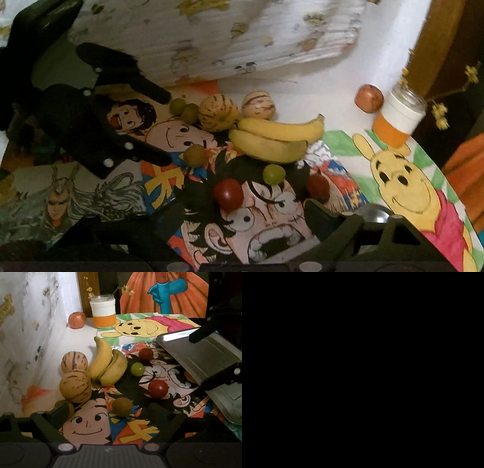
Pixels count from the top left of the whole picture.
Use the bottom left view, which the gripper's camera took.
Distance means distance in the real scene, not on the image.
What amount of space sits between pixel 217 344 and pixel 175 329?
0.15 m

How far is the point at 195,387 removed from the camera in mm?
242

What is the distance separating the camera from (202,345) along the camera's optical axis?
35.2 cm

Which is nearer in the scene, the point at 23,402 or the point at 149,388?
the point at 23,402

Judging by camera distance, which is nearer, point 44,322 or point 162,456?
point 162,456

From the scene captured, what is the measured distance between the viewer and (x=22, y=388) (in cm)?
17.3

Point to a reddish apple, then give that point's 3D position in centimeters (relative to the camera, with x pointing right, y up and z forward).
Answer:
[77,319], at (-14.8, 17.4, 46.9)

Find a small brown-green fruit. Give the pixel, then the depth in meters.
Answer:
(122, 406), 0.192 meters

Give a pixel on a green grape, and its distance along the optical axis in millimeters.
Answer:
(137, 369), 265 millimeters

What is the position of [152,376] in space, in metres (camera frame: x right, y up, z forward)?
(0.059, -0.012, 0.271)

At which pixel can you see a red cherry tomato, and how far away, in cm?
[145, 354], 30.4 cm

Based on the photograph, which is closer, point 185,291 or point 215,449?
point 215,449

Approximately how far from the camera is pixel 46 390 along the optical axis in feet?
0.79

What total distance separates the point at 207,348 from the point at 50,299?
40.1 centimetres

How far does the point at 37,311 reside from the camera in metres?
0.23

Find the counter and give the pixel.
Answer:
[75,339]

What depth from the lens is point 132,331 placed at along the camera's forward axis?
45.3 cm

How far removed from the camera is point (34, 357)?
8.76 inches

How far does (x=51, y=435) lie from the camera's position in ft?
0.22

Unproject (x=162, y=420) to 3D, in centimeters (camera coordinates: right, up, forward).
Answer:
(3.5, -4.2, 11.4)

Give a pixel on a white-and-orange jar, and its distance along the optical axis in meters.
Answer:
(103,313), 0.448 meters

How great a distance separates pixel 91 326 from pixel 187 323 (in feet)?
1.20

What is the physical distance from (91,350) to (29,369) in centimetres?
18.2
